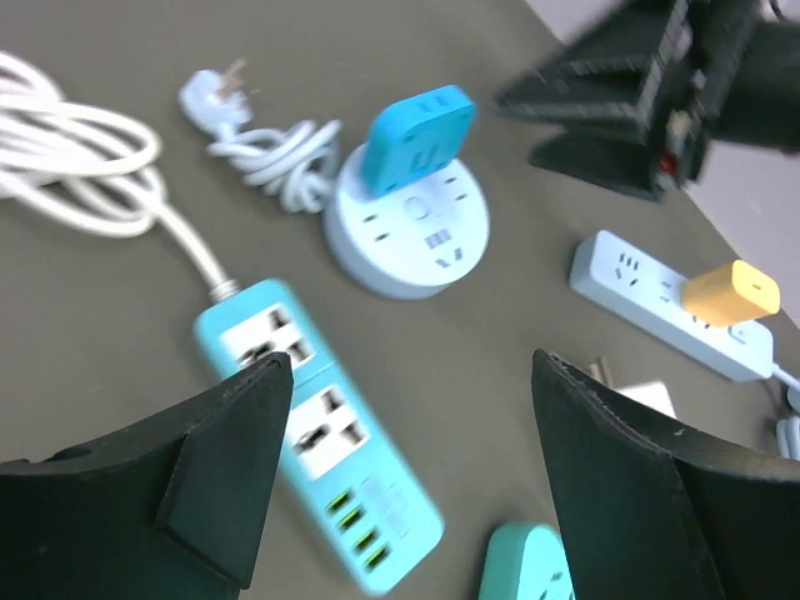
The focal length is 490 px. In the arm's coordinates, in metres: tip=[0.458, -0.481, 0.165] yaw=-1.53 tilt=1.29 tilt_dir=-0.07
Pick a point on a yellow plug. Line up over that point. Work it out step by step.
Yellow plug: at (734, 294)
Going straight down, the gripper lands at: (336, 418)
Gap right in the picture: about 0.254 m
Gap up in the picture: about 0.090 m
Picture right, in the arm's axes = (cos(yaw), sin(yaw)) = (cos(-1.53), sin(-1.53)) = (0.041, -0.999)
Picture up, in the arm's axes = (-sin(yaw), cos(yaw)) = (0.999, 0.041)
Move = gap right * picture right + gap up * picture up = 0.254 * (0.041, -0.999) + 0.090 * (0.999, 0.041) = (0.100, -0.250) m
New position = tip + move = (0.458, -0.481) + (0.100, -0.250) = (0.558, -0.731) m
Length of the move = sqrt(0.100^2 + (-0.250)^2) = 0.269 m
Lined up already (within 0.02 m)? 0.269 >= 0.02, so no
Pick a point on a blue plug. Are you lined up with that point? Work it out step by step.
Blue plug: at (418, 134)
Going straight down, the gripper lands at: (336, 418)
Gap right in the picture: about 0.020 m
Gap up in the picture: about 0.134 m
Picture right, in the arm's axes = (cos(yaw), sin(yaw)) = (cos(-1.53), sin(-1.53)) = (0.041, -0.999)
Picture up, in the arm's axes = (-sin(yaw), cos(yaw)) = (0.999, 0.041)
Move = gap right * picture right + gap up * picture up = 0.020 * (0.041, -0.999) + 0.134 * (0.999, 0.041) = (0.135, -0.014) m
New position = tip + move = (0.458, -0.481) + (0.135, -0.014) = (0.593, -0.495) m
Length of the move = sqrt(0.135^2 + (-0.014)^2) = 0.136 m
Lined up (within 0.02 m)? 0.136 >= 0.02, so no
